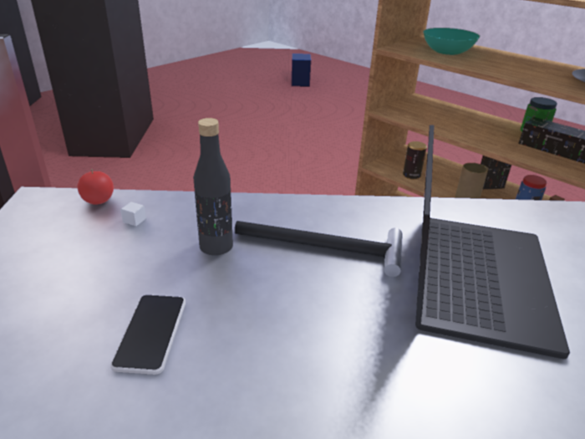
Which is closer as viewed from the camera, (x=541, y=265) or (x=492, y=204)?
(x=541, y=265)

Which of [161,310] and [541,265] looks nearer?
[161,310]

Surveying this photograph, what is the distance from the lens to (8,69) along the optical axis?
196.3 centimetres

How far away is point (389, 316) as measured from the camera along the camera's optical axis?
2.435 ft

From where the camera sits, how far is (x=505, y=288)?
2.583 ft

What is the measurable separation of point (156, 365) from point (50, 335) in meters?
0.172

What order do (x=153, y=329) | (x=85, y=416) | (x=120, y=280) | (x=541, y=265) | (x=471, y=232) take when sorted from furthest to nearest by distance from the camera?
(x=471, y=232) > (x=541, y=265) > (x=120, y=280) > (x=153, y=329) > (x=85, y=416)

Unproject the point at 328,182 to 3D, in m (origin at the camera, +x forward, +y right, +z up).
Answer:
(2.668, 0.190, 0.197)

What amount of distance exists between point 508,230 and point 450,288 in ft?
0.752

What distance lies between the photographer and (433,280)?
0.797m

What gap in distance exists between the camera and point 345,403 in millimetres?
610

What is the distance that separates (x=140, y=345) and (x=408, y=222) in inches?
21.66

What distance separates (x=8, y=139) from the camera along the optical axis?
2124mm

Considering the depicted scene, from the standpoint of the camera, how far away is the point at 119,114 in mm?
2693

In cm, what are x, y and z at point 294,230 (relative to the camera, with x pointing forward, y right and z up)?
(88.1, 0.4, -1.9)

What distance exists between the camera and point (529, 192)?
5.052ft

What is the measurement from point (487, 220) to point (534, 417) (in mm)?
454
